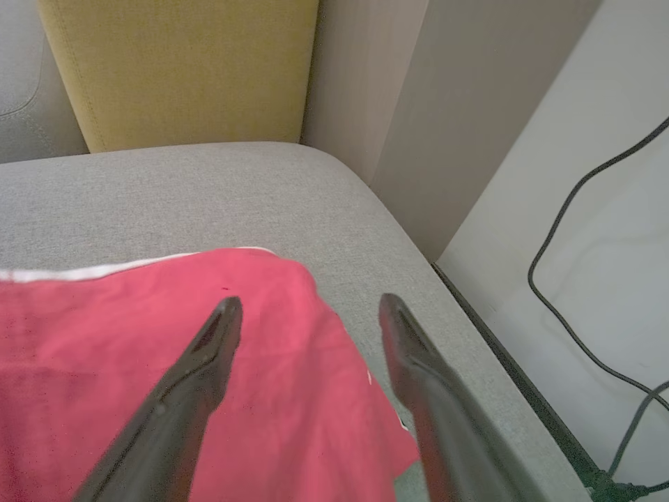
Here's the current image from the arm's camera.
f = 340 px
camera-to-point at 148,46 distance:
0.360 meters
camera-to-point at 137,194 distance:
0.280 meters
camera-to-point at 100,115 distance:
0.398 meters
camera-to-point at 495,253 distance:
0.587 meters
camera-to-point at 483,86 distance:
0.408 meters
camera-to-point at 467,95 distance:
0.411 meters
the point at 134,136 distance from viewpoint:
0.420 meters
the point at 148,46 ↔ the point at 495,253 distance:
0.559 meters
